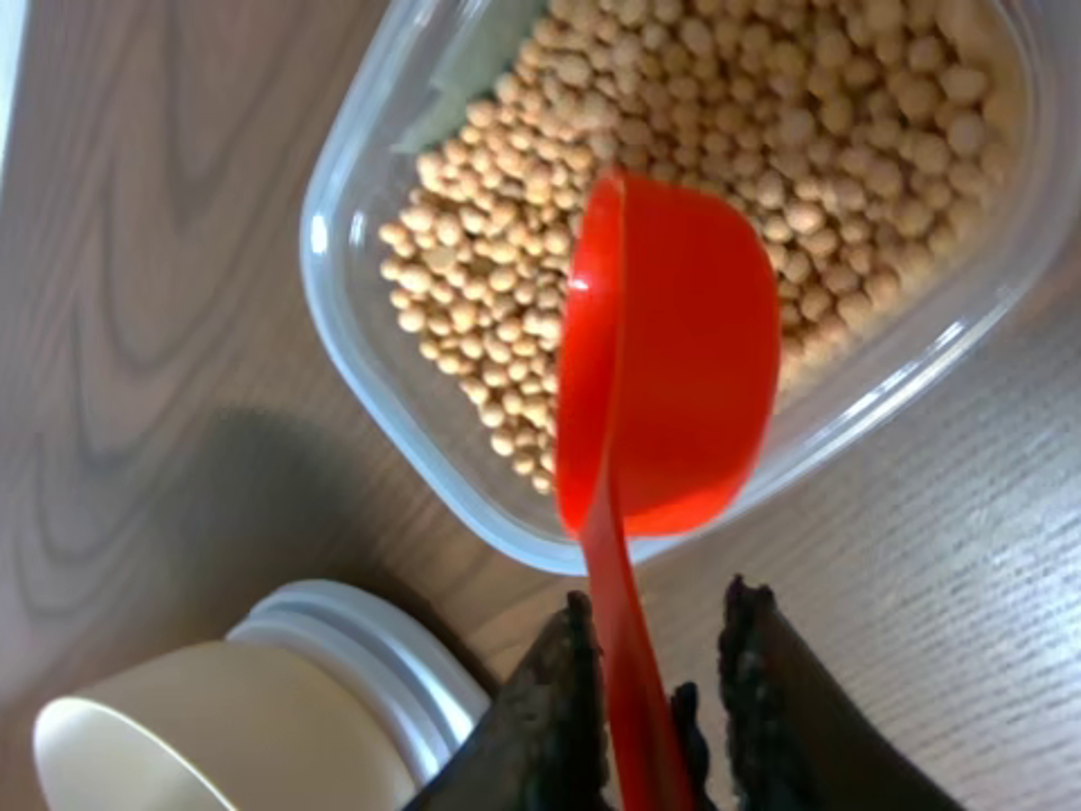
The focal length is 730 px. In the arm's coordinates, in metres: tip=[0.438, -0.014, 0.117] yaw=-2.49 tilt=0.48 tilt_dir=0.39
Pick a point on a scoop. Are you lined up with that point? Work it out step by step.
Scoop: at (669, 363)
Spot straight below the gripper: (771, 501)
Gap right in the picture ≈ -0.010 m
Gap up in the picture ≈ 0.033 m
Picture right, in the arm's axes = (cos(yaw), sin(yaw)) = (cos(-2.49), sin(-2.49)) = (-0.795, -0.606)
Picture up, in the arm's axes = (-sin(yaw), cos(yaw)) = (0.606, -0.795)
Move = gap right · picture right + gap up · picture up = -0.010 · (-0.795, -0.606) + 0.033 · (0.606, -0.795) = (0.028, -0.020) m
New position = tip + move = (0.438, -0.014) + (0.028, -0.020) = (0.466, -0.034) m
Distance to move = √(0.028² + (-0.020)²) = 0.034 m
Lined up (within 0.02 m)? 0.034 ≥ 0.02, so no
